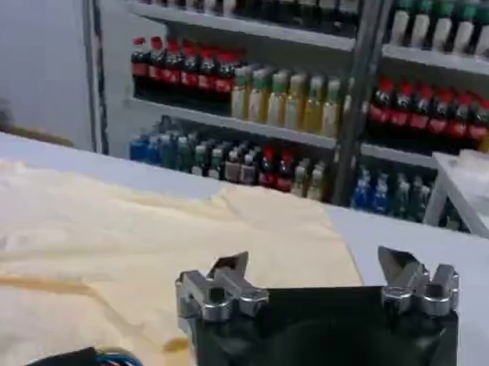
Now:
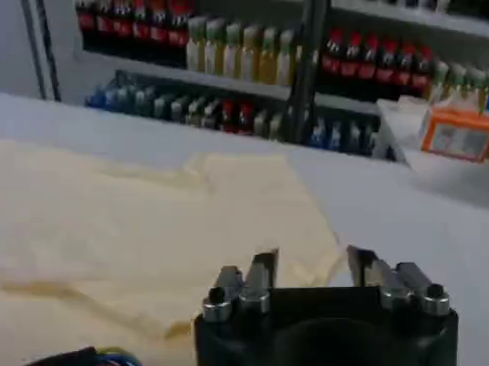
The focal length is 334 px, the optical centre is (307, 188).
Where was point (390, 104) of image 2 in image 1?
[449, 158]
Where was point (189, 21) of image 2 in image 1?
[236, 70]
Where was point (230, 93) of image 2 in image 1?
[273, 141]
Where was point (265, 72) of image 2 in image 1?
[310, 121]
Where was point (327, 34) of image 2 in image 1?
[377, 83]
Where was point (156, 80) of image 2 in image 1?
[199, 126]
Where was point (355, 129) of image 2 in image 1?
[405, 182]
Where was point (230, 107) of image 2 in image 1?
[271, 155]
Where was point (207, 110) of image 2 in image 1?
[247, 157]
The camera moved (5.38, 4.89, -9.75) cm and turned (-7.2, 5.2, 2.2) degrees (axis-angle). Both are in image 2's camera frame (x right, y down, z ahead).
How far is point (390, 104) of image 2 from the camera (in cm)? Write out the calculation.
Same point in image 1: (449, 158)
Lens distortion: small
Without the rotation = (449, 158) rotated by (7.2, -5.2, -2.2) degrees = (415, 112)
Disparity in x = 415 - 390 = 25 px
Pixels from centre = 415 - 307 = 108 px
Depth = (focal length * move right - pixels from centre * move ahead) / disparity = (334 * 5.38 - 108 * (-9.75)) / 25 = (1796.92 - (-1053)) / 25 = 2849.92 / 25 = 114.0 cm
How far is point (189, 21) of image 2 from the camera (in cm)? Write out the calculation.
Same point in image 1: (236, 70)
Lens distortion: small
Without the rotation = (236, 70) rotated by (7.2, -5.2, -2.2) degrees = (193, 20)
Disparity in x = 193 - 189 = 4 px, too small to triangulate
Estimated depth ≈ 128.0 cm
